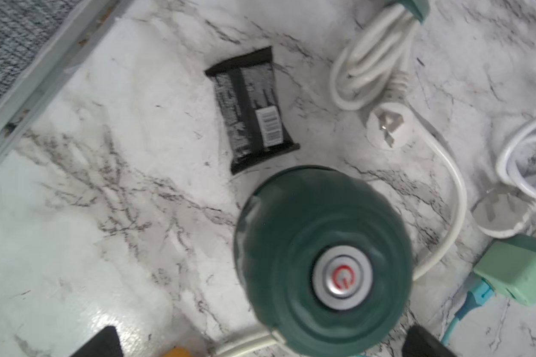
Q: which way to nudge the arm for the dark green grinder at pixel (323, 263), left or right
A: right
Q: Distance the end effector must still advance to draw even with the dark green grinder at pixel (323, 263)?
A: 2.8 cm
